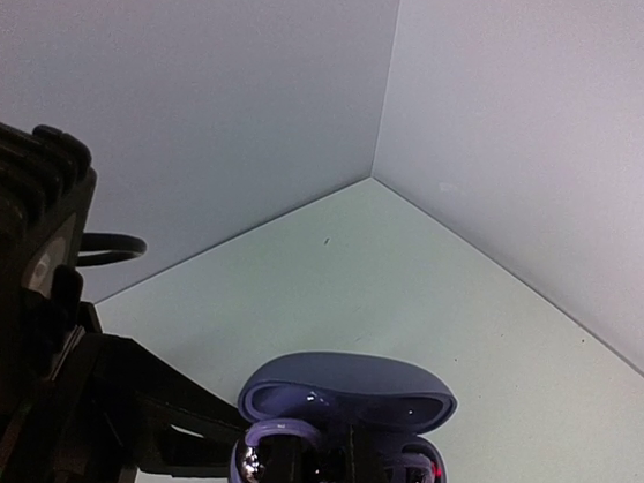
Depth-wise, which is further back, pixel (334, 22) or pixel (608, 166)?
Answer:
Pixel (334, 22).
Could you estimate how far pixel (334, 50) is from the camera (millimetres)?
Answer:
Roughly 537 mm.
depth of pixel (195, 37) relative to pixel (170, 429), how much more
Give it in millimetres.
Answer:
Roughly 277 mm.
If I'm looking through this camera, how far away is pixel (117, 44) (millimetres)?
Answer:
Roughly 337 mm.
From where this photo was taken, how far away is pixel (202, 15) (millimetres)?
Answer:
Roughly 382 mm.
distance from pixel (195, 37) to pixel (608, 166) (millimetres)?
Answer:
Roughly 543 mm.
I'd like to know the distance between pixel (117, 44) and pixel (170, 429). Give it in millimetres.
Answer:
Roughly 380 mm.
